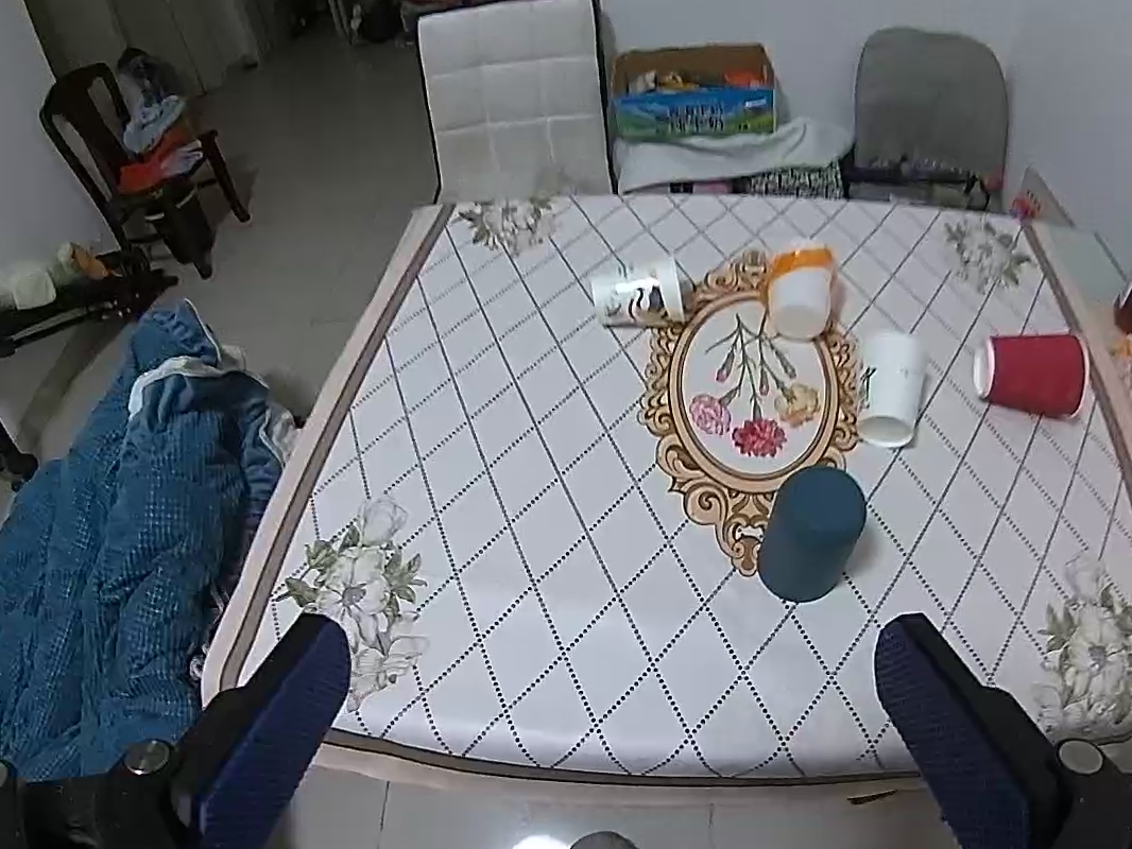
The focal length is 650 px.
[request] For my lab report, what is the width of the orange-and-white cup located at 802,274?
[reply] 74 mm
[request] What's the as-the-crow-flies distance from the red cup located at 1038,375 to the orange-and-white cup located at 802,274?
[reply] 267 mm
